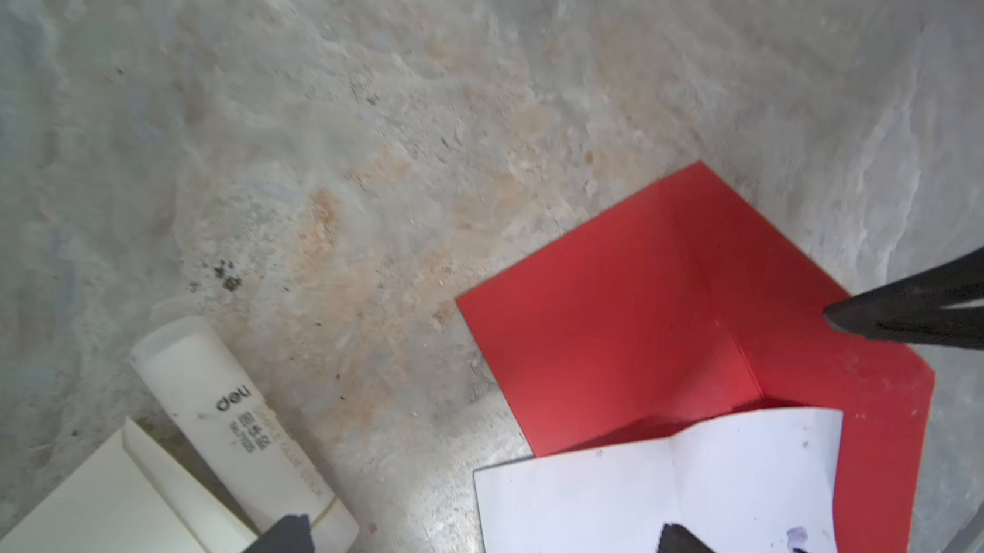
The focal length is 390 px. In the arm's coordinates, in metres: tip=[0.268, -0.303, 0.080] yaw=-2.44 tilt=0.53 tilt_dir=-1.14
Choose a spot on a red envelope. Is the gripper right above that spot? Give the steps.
Red envelope: at (657, 325)
Where the gripper would land: (453, 446)
Error right in the picture ≈ 0.095 m
Error up in the picture ≈ 0.047 m
Picture right, in the arm's axes = (cos(yaw), sin(yaw)) = (cos(-2.44), sin(-2.44)) = (-0.764, -0.645)
Picture up, in the arm's axes = (-sin(yaw), cos(yaw)) = (0.645, -0.764)
Move = error right × picture right + error up × picture up = 0.095 × (-0.764, -0.645) + 0.047 × (0.645, -0.764) = (-0.042, -0.097) m
New position = tip + move = (0.268, -0.303) + (-0.042, -0.097) = (0.226, -0.400) m
Length of the move = √((-0.042)² + (-0.097)²) = 0.106 m
Lined up (within 0.02 m)? 0.106 ≥ 0.02, so no
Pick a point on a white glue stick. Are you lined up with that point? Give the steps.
White glue stick: at (205, 391)
Where the gripper would land: (453, 446)
Error right in the picture ≈ -0.086 m
Error up in the picture ≈ 0.027 m
Picture right, in the arm's axes = (cos(yaw), sin(yaw)) = (cos(-2.44), sin(-2.44)) = (-0.764, -0.645)
Picture up, in the arm's axes = (-sin(yaw), cos(yaw)) = (0.645, -0.764)
Move = error right × picture right + error up × picture up = -0.086 × (-0.764, -0.645) + 0.027 × (0.645, -0.764) = (0.083, 0.035) m
New position = tip + move = (0.268, -0.303) + (0.083, 0.035) = (0.351, -0.268) m
Length of the move = √(0.083² + 0.035²) = 0.090 m
Lined up (within 0.02 m)? 0.090 ≥ 0.02, so no
